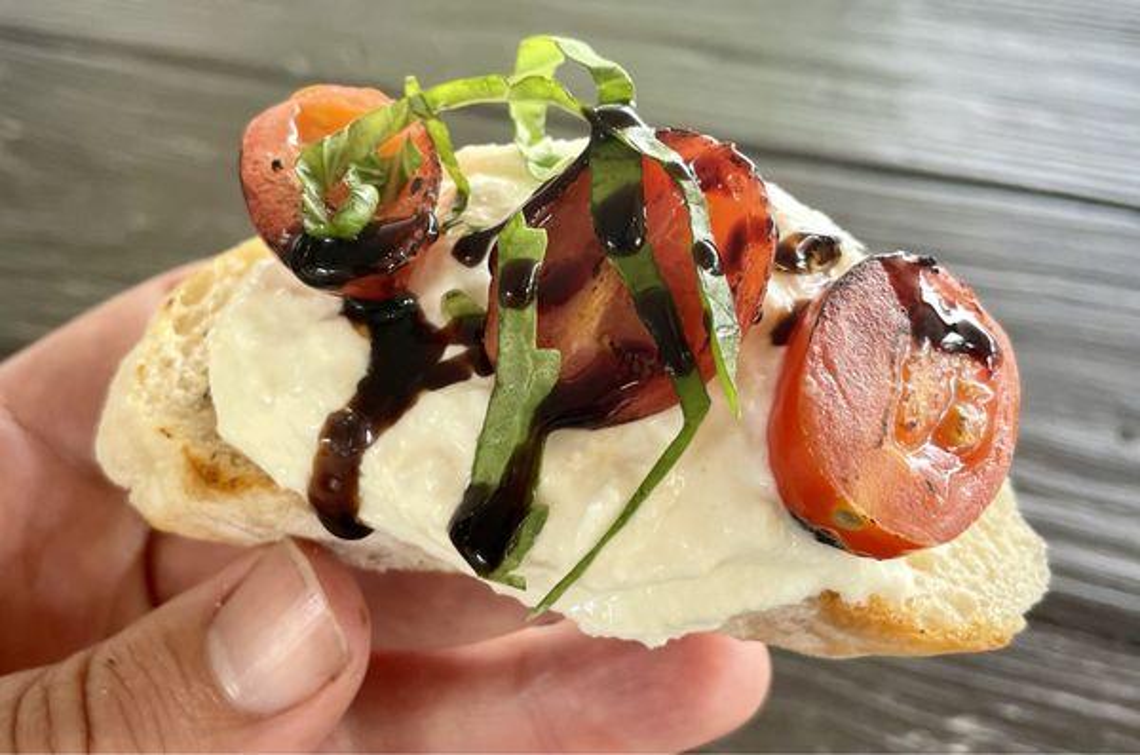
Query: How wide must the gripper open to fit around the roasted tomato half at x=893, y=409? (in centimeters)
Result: Close to 2.9 centimeters.
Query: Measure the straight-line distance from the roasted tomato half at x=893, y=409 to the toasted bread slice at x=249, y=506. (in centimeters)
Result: My estimate is 7.4 centimeters.
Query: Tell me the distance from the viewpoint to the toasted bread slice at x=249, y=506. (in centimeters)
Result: Looks like 19.4 centimeters.
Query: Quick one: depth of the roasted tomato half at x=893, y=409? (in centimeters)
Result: The camera is 16.6 centimeters from the roasted tomato half at x=893, y=409.
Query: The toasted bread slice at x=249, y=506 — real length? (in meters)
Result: Approximately 0.106 meters.
